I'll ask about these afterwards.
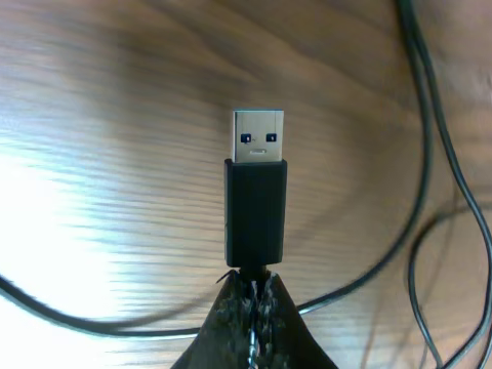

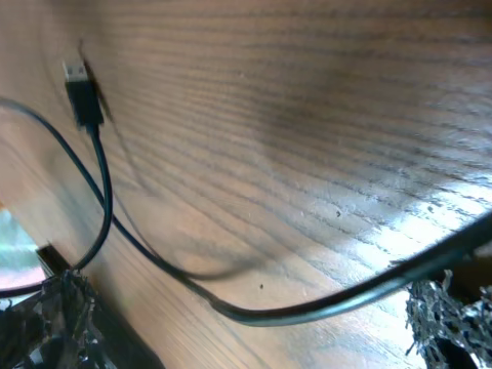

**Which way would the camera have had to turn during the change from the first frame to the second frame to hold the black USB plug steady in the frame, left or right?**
left

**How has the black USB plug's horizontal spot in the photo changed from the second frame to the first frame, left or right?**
right

